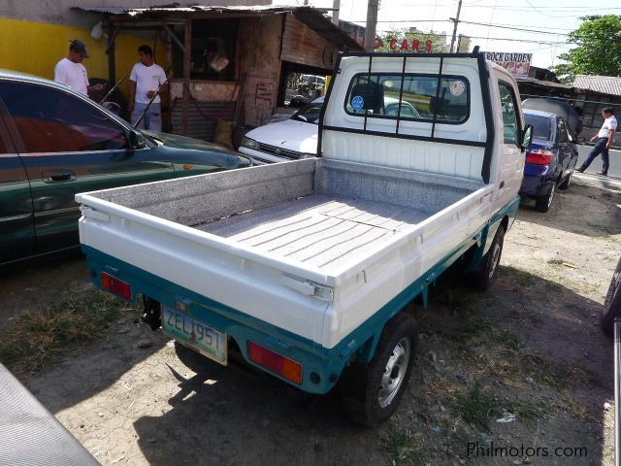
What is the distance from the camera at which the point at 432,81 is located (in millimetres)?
3857

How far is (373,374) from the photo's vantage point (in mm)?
2309

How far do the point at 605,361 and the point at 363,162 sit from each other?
2.51 m

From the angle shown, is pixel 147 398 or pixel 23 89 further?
pixel 23 89

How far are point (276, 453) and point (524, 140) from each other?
3656mm

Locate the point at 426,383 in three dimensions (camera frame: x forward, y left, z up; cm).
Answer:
(309, -76, -99)

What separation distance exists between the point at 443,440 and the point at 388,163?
91.4 inches

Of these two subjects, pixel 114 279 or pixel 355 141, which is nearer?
pixel 114 279

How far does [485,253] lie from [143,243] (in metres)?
3.03

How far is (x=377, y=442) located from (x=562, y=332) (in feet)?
7.65

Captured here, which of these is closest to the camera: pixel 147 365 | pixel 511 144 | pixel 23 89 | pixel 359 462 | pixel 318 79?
pixel 359 462

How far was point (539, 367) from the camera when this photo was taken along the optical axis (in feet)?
11.4

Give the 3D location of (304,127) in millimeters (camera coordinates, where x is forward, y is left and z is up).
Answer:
(7430, 99, 1657)

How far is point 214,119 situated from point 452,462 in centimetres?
869

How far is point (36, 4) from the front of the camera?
8.28m

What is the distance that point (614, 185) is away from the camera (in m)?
11.4

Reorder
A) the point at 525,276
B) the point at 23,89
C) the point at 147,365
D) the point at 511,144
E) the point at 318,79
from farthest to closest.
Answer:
1. the point at 318,79
2. the point at 525,276
3. the point at 511,144
4. the point at 23,89
5. the point at 147,365

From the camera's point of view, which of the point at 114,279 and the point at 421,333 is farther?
the point at 421,333

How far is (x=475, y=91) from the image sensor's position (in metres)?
3.66

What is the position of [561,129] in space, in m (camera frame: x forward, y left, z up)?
(8.73, -4.64, 1.91)

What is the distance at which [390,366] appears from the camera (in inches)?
101

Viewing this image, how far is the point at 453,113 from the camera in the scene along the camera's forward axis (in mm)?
3809

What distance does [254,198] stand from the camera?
3604mm
